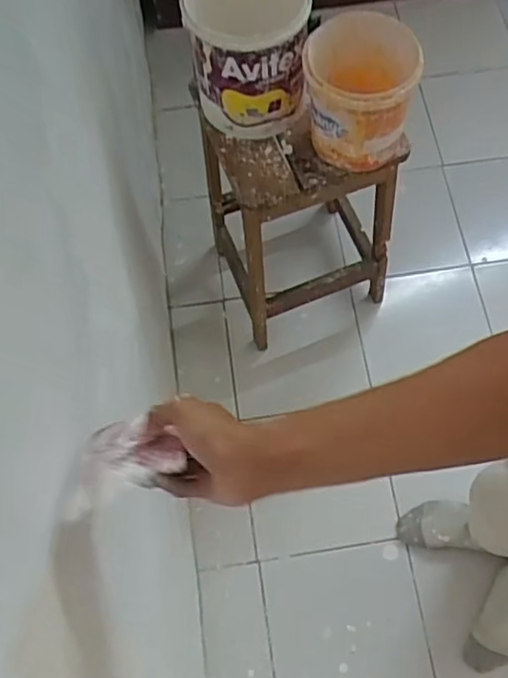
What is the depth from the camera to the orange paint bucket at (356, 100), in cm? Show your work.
Opposite edges: (361, 10), (361, 172)
Actual size across the line of sight ~ 23.8 cm
Apparent size = 172 - 10 = 162 px
Focal length ~ 640 px
Distance = focal length * actual size / apparent size = 640 * 23.8 / 162 = 94.0 cm
